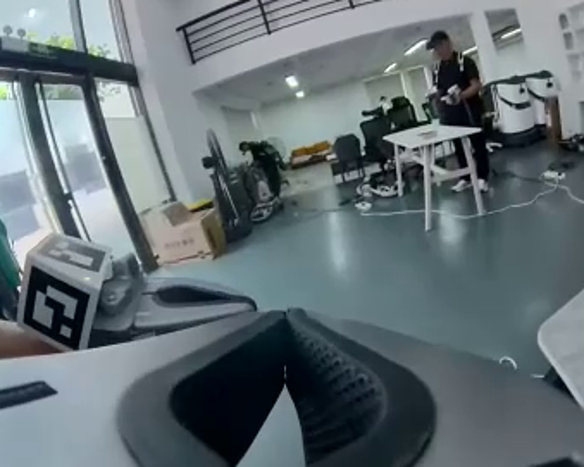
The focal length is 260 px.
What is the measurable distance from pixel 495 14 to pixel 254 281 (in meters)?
5.98

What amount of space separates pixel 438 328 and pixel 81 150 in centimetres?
324.5

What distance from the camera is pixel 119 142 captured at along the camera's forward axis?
2.68m

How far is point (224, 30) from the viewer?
11.330ft

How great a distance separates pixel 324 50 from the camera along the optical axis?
3.66 metres

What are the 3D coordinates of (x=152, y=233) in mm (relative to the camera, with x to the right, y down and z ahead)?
(-1623, 40, 2842)

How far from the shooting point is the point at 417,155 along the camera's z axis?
2.63 metres

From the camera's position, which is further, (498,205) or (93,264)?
(498,205)

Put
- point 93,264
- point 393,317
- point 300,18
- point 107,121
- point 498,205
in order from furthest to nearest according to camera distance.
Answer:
1. point 300,18
2. point 107,121
3. point 498,205
4. point 393,317
5. point 93,264

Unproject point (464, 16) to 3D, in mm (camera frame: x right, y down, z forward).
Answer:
(2942, -3461, 2912)

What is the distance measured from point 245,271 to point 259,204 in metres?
1.74

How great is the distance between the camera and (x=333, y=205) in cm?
337.2

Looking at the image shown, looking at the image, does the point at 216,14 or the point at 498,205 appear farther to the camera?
the point at 216,14

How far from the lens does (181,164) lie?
348.5cm

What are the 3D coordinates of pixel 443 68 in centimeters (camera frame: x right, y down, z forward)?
(155.0, -159.7, 205.2)

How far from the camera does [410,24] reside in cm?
311.1

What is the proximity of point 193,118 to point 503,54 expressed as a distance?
291.65 inches

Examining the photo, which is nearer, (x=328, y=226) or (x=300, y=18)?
(x=328, y=226)

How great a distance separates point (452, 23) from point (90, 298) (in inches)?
222.18

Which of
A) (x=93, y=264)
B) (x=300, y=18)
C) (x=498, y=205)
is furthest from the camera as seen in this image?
(x=300, y=18)

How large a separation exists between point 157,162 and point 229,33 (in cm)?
250.9

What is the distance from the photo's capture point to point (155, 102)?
3.03 m

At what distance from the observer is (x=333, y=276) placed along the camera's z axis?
191.8 centimetres
